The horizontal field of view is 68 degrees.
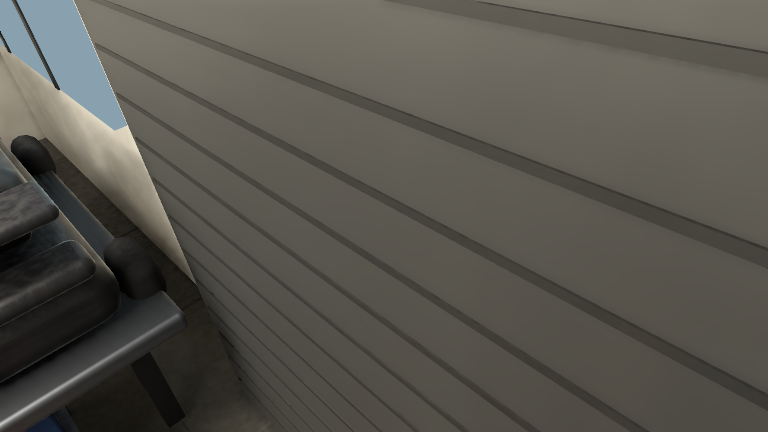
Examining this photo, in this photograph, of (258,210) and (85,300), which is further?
(85,300)

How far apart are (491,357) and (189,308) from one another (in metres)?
3.238

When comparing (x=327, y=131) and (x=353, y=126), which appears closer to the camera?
(x=353, y=126)

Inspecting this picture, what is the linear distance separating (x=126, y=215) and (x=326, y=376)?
11.963ft

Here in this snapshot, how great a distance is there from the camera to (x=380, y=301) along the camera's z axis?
4.221ft

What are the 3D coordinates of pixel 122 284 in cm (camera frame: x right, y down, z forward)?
(-117.6, 30.8, 254.3)

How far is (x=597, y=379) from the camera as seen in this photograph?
850mm

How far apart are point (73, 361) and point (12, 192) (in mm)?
722

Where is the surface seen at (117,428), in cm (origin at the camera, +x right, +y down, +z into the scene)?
(-149.2, 118.9, 316.4)

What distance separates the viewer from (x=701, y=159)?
0.564 m

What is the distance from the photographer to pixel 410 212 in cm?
100.2

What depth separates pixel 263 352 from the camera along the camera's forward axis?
7.889ft

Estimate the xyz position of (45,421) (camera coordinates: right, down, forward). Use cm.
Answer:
(-141.0, 85.6, 235.5)

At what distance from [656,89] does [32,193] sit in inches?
87.13

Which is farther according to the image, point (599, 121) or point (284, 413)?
point (284, 413)

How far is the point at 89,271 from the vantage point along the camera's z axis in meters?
2.213

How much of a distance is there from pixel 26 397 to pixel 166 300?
2.067ft

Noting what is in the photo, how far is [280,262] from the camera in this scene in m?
1.673

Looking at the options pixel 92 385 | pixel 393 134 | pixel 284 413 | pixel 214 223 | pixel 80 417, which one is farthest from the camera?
pixel 80 417

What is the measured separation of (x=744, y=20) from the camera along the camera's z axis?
1.567ft

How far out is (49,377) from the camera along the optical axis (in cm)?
226.5

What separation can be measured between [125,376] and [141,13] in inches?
103.59

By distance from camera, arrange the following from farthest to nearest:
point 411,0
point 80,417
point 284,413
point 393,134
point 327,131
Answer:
point 80,417 → point 284,413 → point 327,131 → point 393,134 → point 411,0
